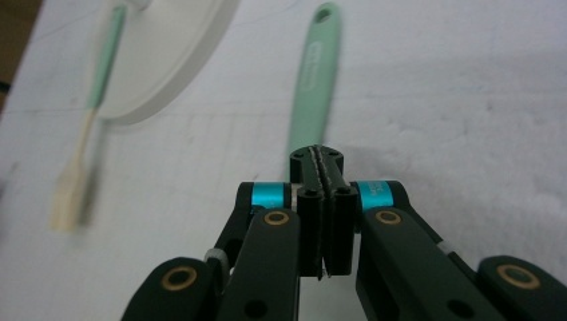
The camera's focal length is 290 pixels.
pixel (28, 74) range from camera (mm) ... 455
pixel (28, 74) to the green handle at pixel (310, 80) straight line (mm) ... 532
camera range to pixel (334, 197) (mm) ... 72
camera range to the green handle at pixel (310, 80) (mm) ... 136
pixel (488, 78) depth (mm) ... 94
viewer distance to pixel (392, 102) (mm) ... 111
real distance pixel (488, 78) to pixel (334, 197) (mm) ... 69
depth reading for pixel (96, 292) (mm) ... 196
